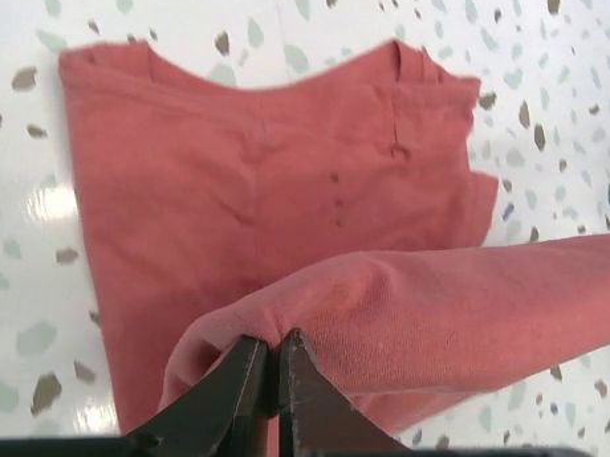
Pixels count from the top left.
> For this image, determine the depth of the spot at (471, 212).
36.2 centimetres
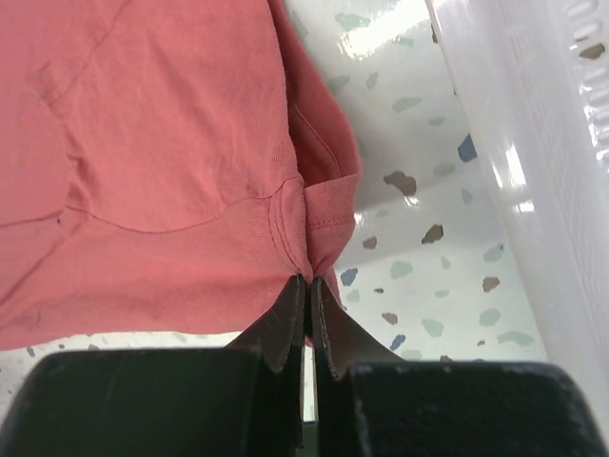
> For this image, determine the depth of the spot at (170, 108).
23.0 centimetres
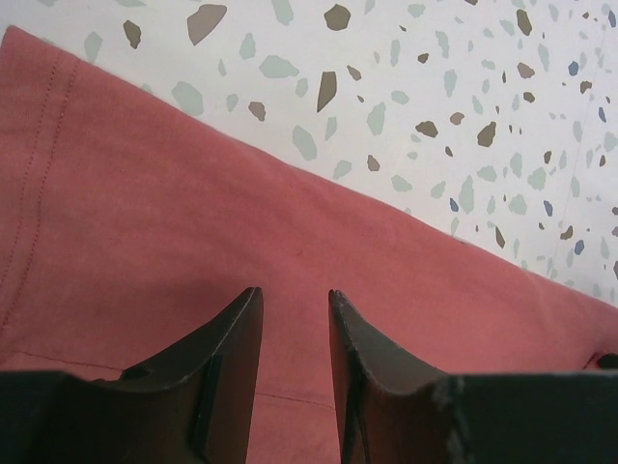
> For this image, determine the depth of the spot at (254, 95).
20.2 centimetres
